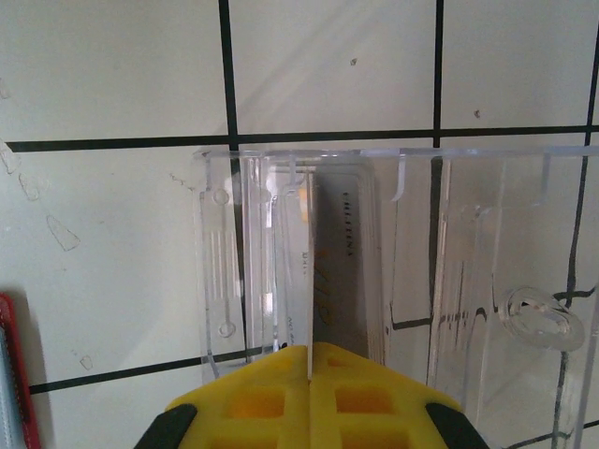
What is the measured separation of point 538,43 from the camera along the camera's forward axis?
7.42 inches

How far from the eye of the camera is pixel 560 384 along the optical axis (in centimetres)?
23.9

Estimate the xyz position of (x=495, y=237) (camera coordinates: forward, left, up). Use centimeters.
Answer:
(20.3, -10.9, -0.5)

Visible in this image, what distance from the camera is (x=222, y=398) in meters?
0.066

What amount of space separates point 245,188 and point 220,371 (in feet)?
0.286

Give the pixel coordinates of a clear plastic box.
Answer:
(393,261)

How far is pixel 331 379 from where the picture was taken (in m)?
0.071

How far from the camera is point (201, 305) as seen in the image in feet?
0.546

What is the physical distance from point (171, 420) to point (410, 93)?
6.56 inches

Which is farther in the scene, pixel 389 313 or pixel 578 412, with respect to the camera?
pixel 578 412

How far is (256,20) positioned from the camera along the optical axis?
0.151 m

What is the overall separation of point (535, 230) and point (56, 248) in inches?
9.50

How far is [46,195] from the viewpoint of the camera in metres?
0.142

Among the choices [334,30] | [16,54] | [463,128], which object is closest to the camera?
[16,54]

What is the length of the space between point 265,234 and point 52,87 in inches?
3.91

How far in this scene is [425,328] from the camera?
20.2 centimetres

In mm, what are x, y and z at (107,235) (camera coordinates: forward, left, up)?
(151, 79, -3)

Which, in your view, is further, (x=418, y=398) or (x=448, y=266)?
(x=448, y=266)
